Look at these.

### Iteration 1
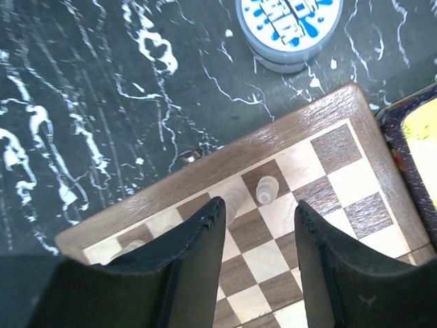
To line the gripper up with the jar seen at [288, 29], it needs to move 1.7 centimeters right.
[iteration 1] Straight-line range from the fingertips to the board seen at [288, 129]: 9.9 centimeters.

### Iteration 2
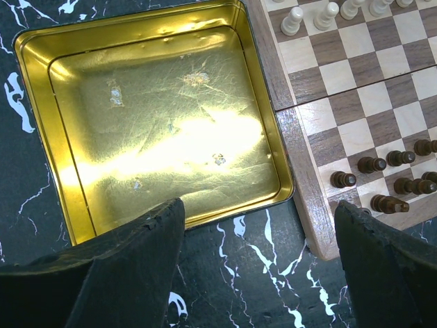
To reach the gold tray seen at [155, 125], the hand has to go left.
